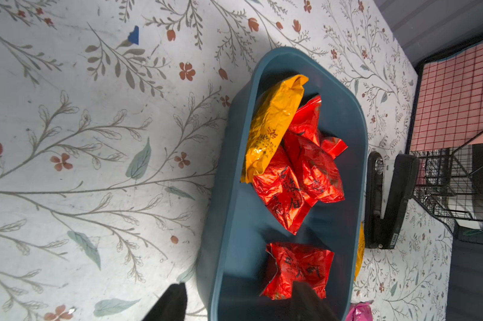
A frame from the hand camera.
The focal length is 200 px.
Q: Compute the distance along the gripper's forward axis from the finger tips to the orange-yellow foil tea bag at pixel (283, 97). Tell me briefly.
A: 12.0 cm in the pointing direction.
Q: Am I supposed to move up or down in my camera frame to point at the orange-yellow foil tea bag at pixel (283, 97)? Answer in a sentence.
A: Move the hand up.
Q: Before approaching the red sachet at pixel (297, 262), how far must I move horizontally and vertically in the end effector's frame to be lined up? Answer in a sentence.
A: In the end effector's frame, pointing the fingers straight at the red sachet at pixel (297, 262) calls for a shift of 6.3 cm to the right and 7.7 cm down.
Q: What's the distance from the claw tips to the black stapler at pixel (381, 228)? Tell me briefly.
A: My estimate: 33.8 cm.
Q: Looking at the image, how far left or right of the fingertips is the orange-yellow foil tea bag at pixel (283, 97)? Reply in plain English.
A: 4.0 cm to the right to line up with the orange-yellow foil tea bag at pixel (283, 97).
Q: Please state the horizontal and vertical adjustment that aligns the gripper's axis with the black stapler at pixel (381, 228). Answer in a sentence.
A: The in-plane displacement from the gripper axis to the black stapler at pixel (381, 228) amounts to 24.0 cm to the right and 13.0 cm down.
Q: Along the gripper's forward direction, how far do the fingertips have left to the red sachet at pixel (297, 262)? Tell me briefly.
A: Roughly 8.7 cm.
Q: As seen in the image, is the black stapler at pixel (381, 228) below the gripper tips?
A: No.
